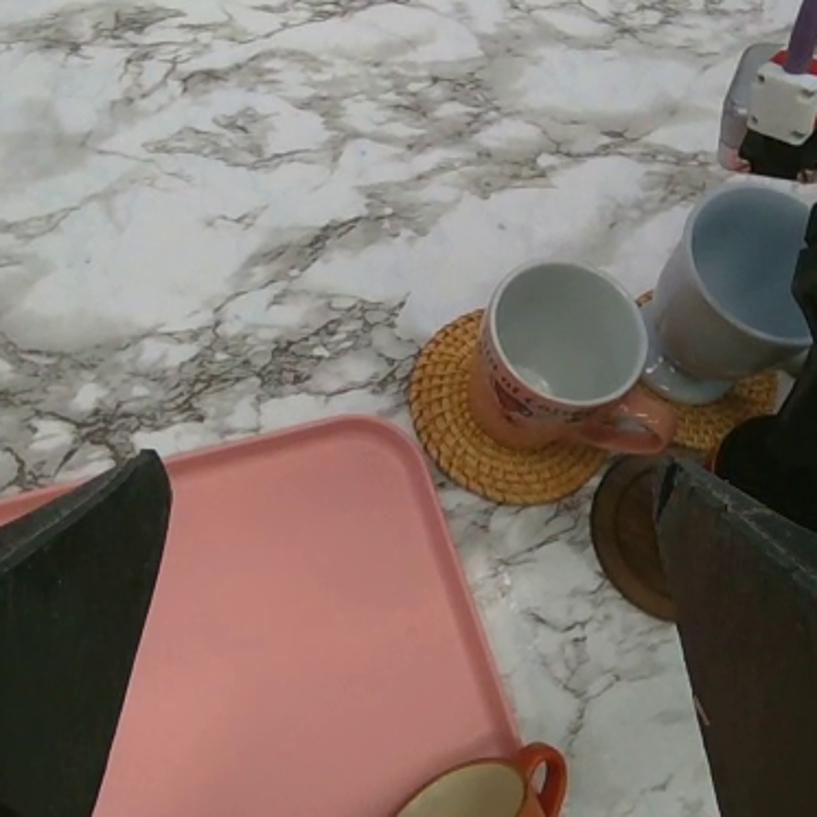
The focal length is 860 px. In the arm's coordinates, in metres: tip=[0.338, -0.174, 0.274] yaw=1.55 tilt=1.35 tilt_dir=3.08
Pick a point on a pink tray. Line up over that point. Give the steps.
Pink tray: pixel (316, 675)
Where the gripper would land: (315, 676)
Gap right in the picture ~ 0.000 m
Gap up in the picture ~ 0.000 m
Picture right, in the arm's axes = (cos(yaw), sin(yaw)) = (cos(1.55), sin(1.55)) = (0.021, 1.000)
Picture up, in the arm's axes = (-sin(yaw), cos(yaw)) = (-1.000, 0.021)
Move = gap right * picture right + gap up * picture up = 0.000 * (0.021, 1.000) + 0.000 * (-1.000, 0.021) = (0.000, 0.000) m
Target = tip + move = (0.338, -0.174) + (0.000, 0.000) = (0.338, -0.174) m
Distance to move = sqrt(0.000**2 + 0.000**2) = 0.000 m
Lined up already (within 0.02 m)? 0.000 < 0.02, so yes
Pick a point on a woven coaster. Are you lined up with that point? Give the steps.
Woven coaster: pixel (507, 474)
Where the gripper would land: (315, 676)
Gap right in the picture ~ 0.086 m
Gap up in the picture ~ 0.096 m
Picture right, in the arm's axes = (cos(yaw), sin(yaw)) = (cos(1.55), sin(1.55)) = (0.021, 1.000)
Picture up, in the arm's axes = (-sin(yaw), cos(yaw)) = (-1.000, 0.021)
Move = gap right * picture right + gap up * picture up = 0.086 * (0.021, 1.000) + 0.096 * (-1.000, 0.021) = (-0.094, 0.088) m
Target = tip + move = (0.338, -0.174) + (-0.094, 0.088) = (0.244, -0.086) m
Distance to move = sqrt((-0.094)**2 + 0.088**2) = 0.129 m
Lined up (within 0.02 m)? 0.129 >= 0.02, so no
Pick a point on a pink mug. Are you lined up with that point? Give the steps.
Pink mug: pixel (564, 340)
Where the gripper would land: (315, 676)
Gap right in the picture ~ 0.097 m
Gap up in the picture ~ 0.139 m
Picture right, in the arm's axes = (cos(yaw), sin(yaw)) = (cos(1.55), sin(1.55)) = (0.021, 1.000)
Picture up, in the arm's axes = (-sin(yaw), cos(yaw)) = (-1.000, 0.021)
Move = gap right * picture right + gap up * picture up = 0.097 * (0.021, 1.000) + 0.139 * (-1.000, 0.021) = (-0.137, 0.100) m
Target = tip + move = (0.338, -0.174) + (-0.137, 0.100) = (0.201, -0.074) m
Distance to move = sqrt((-0.137)**2 + 0.100**2) = 0.170 m
Lined up (within 0.02 m)? 0.170 >= 0.02, so no
